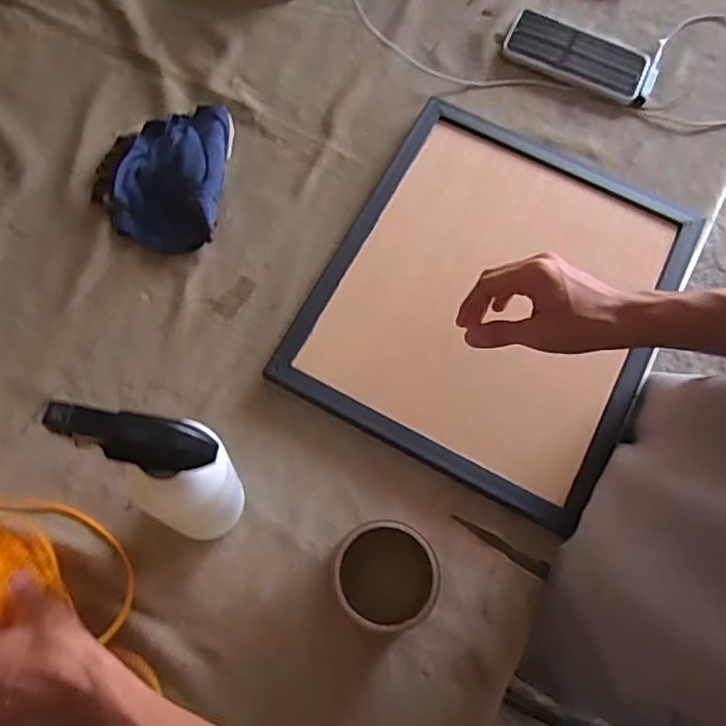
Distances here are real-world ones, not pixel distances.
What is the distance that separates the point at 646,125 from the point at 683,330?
0.38 m

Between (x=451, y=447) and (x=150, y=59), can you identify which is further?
(x=150, y=59)

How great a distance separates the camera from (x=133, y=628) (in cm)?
49.1

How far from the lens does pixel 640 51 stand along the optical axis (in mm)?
752

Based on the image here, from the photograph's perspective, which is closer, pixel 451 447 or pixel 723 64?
pixel 451 447

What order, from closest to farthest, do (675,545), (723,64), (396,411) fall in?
1. (675,545)
2. (396,411)
3. (723,64)

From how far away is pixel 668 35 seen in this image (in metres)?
0.77

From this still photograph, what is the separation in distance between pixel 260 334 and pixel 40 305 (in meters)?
0.22

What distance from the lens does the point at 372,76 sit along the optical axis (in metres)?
0.70

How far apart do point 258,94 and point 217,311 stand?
264 millimetres

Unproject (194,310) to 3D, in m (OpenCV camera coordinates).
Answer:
(-0.168, -0.052, 0.595)

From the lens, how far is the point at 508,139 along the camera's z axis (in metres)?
0.67

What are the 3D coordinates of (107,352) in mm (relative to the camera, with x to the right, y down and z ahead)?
(-246, -10, 569)

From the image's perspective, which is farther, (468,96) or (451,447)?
(468,96)

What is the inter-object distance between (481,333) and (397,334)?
113mm

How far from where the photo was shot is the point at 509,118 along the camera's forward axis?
27.49 inches

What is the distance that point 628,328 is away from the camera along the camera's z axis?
44.6cm

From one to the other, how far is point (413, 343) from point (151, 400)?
0.25 m

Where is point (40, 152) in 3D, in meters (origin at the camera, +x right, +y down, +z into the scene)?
(-0.344, -0.224, 0.635)

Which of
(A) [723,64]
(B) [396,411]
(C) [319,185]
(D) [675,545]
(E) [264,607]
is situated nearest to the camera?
(D) [675,545]

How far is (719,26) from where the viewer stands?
77.9cm

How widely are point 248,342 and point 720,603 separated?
44.4cm

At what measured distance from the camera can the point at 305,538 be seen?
1.730ft
